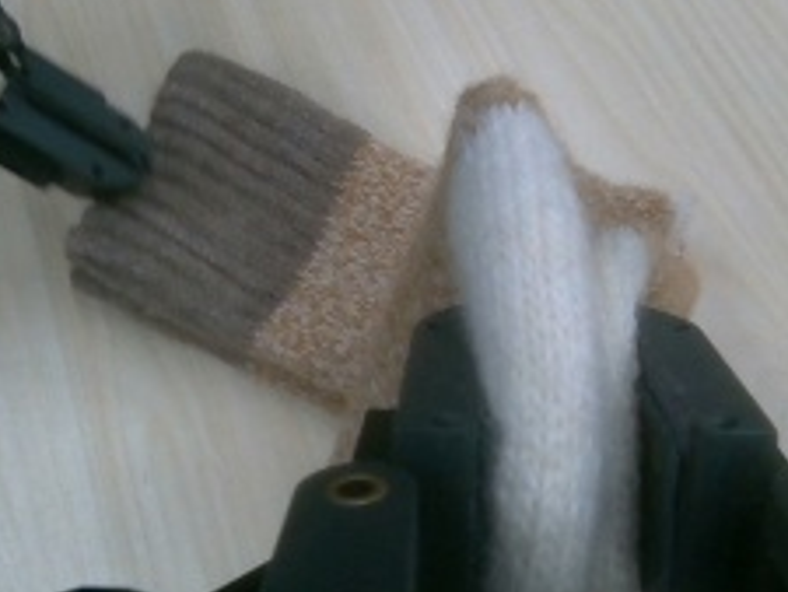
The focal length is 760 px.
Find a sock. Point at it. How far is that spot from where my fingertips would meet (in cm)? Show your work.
Where the fingertips would meet: at (538, 359), depth ≈ 11.2 cm
Sock: at (271, 246), depth ≈ 24.0 cm
Ahead = object depth - fingertip depth = 24.0 - 11.2 = 12.8 cm
Right of the fingertips ≈ -7.4 cm
Down from the fingertips ≈ -2.8 cm
Distance = √(ahead² + right² + down²) = √(12.8² + (-7.4)² + (-2.8)²) = 15.0 cm
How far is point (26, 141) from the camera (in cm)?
20.0
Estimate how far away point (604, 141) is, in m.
0.28
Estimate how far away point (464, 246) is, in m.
0.10
